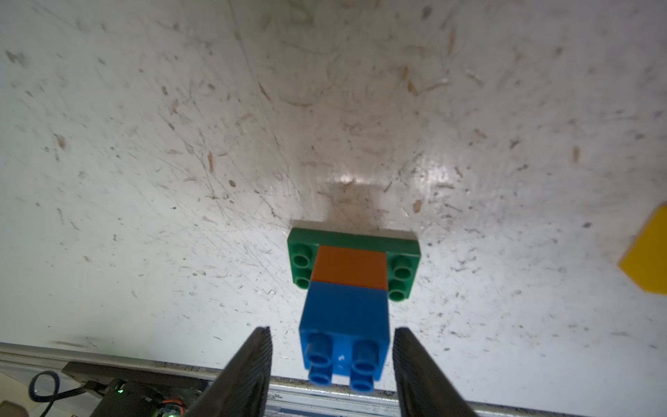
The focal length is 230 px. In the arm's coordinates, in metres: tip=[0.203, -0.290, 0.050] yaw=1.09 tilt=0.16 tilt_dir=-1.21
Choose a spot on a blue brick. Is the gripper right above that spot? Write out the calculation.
Blue brick: at (344, 327)
Going straight down, the gripper lands at: (332, 339)
Offset right in the image ~ 0.004 m
Offset up in the image ~ 0.020 m
Image right, in the arm's axes = (cos(yaw), sin(yaw)) = (cos(1.09), sin(1.09)) = (0.462, 0.887)
Image up, in the arm's axes = (-sin(yaw), cos(yaw)) = (-0.887, 0.462)
Move = offset right * image right + offset up * image up = 0.004 * (0.462, 0.887) + 0.020 * (-0.887, 0.462) = (-0.016, 0.013) m
New position = tip + move = (0.203, -0.290) + (-0.016, 0.013) = (0.187, -0.277) m
Length of the move = sqrt((-0.016)**2 + 0.013**2) = 0.021 m
Lined up (within 0.02 m)? 0.021 >= 0.02, so no
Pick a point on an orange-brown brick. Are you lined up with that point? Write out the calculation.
Orange-brown brick: at (348, 267)
Going straight down, the gripper lands at: (332, 339)
Offset right in the image ~ 0.005 m
Offset up in the image ~ 0.021 m
Image right, in the arm's axes = (cos(yaw), sin(yaw)) = (cos(1.09), sin(1.09)) = (0.462, 0.887)
Image up, in the arm's axes = (-sin(yaw), cos(yaw)) = (-0.887, 0.462)
Move = offset right * image right + offset up * image up = 0.005 * (0.462, 0.887) + 0.021 * (-0.887, 0.462) = (-0.016, 0.014) m
New position = tip + move = (0.203, -0.290) + (-0.016, 0.014) = (0.187, -0.276) m
Length of the move = sqrt((-0.016)**2 + 0.014**2) = 0.021 m
Lined up (within 0.02 m)? 0.021 >= 0.02, so no
